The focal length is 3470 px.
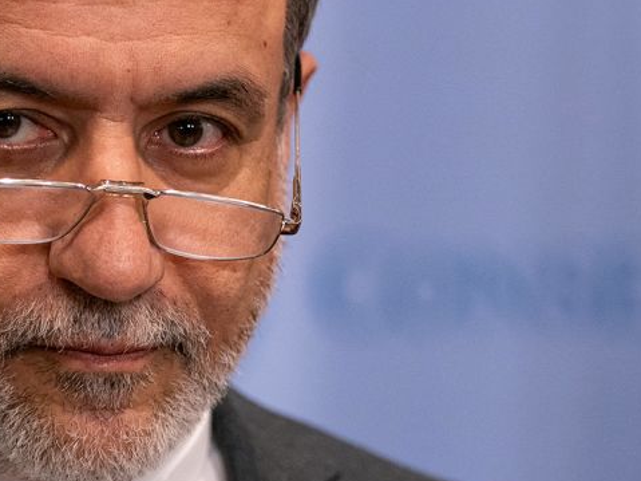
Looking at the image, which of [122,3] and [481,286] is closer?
[122,3]

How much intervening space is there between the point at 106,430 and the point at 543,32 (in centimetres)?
329

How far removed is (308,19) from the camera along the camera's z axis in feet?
16.2

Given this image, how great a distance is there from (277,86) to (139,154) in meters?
0.41

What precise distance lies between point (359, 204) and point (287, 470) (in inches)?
87.0

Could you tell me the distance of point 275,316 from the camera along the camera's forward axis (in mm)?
7315

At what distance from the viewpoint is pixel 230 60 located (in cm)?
439

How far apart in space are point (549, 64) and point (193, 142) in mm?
3115

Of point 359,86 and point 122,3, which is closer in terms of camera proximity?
point 122,3

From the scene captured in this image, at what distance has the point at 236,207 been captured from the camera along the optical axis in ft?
14.7

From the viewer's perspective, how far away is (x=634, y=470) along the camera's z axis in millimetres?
7650

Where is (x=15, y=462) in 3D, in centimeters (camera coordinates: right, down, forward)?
(-39, 28, 438)

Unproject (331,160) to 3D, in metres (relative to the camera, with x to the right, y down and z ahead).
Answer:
(0.02, -0.17, 7.34)

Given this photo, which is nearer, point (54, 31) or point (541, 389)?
point (54, 31)

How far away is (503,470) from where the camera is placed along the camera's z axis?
24.8ft

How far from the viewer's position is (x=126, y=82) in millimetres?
4217

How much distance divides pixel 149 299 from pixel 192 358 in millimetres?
168

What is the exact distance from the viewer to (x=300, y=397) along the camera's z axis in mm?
7349

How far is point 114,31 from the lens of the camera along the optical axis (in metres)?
4.21

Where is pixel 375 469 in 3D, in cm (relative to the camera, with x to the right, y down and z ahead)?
(9, 36, 553)

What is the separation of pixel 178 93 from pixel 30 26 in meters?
0.21
